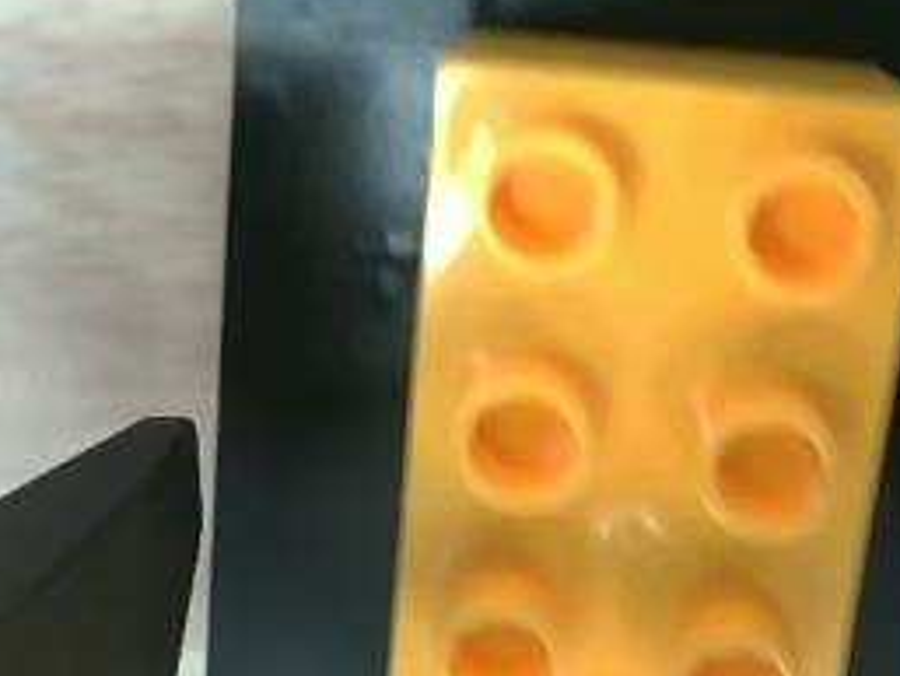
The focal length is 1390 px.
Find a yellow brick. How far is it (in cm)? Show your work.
Pixel: (674, 232)
Edges: (408, 476), (869, 514)
Span in the image = sqrt((869 - 408)^2 + (514 - 476)^2) = 463 px
Actual span ≈ 3.3 cm
Depth = focal length * actual span / span in the image = 1390 * 3.3 / 463 = 9.9 cm
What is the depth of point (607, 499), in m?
0.098
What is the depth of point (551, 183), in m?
0.093
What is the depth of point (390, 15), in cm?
11.3
